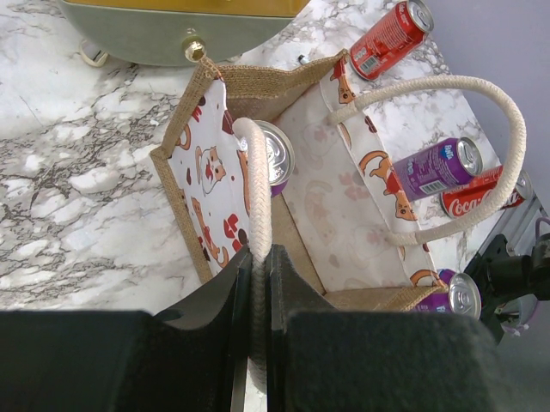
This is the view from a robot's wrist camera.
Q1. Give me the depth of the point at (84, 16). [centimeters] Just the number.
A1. 24.4

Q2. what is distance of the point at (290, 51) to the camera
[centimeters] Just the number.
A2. 46.9

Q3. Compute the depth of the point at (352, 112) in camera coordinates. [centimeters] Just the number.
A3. 27.6

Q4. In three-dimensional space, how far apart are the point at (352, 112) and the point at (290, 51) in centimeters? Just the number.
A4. 24.4

